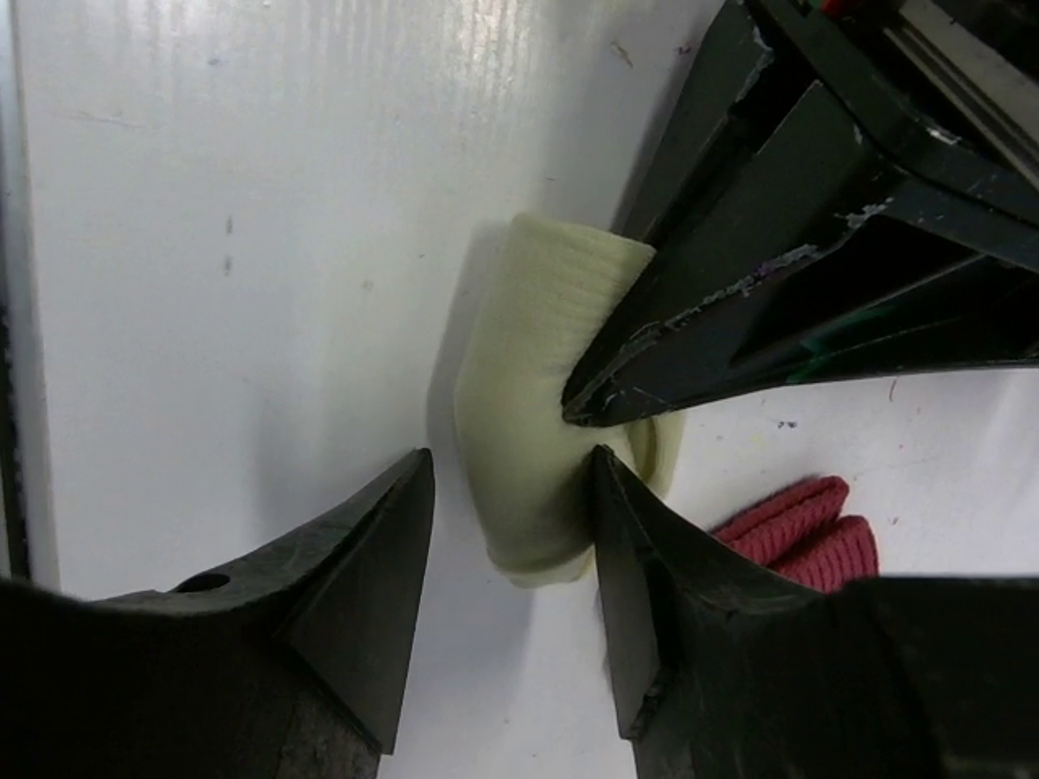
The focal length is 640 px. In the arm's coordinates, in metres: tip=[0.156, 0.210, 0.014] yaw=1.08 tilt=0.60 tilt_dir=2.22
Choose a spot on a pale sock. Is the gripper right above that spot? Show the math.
Pale sock: pixel (544, 404)
Going straight down, the gripper lands at: (509, 465)
Offset right in the image ≈ 0.005 m
Offset up in the image ≈ 0.018 m
Image right, in the arm's axes = (cos(yaw), sin(yaw)) = (cos(1.08), sin(1.08)) = (0.471, 0.882)
Image up, in the arm's axes = (-sin(yaw), cos(yaw)) = (-0.882, 0.471)
Move = offset right · image right + offset up · image up = 0.005 · (0.471, 0.882) + 0.018 · (-0.882, 0.471) = (-0.014, 0.013) m
Goal = tip + move = (0.156, 0.210) + (-0.014, 0.013) = (0.142, 0.223) m
Distance to move = √((-0.014)² + 0.013²) = 0.019 m
Lined up (within 0.02 m)? 0.019 < 0.02, so yes
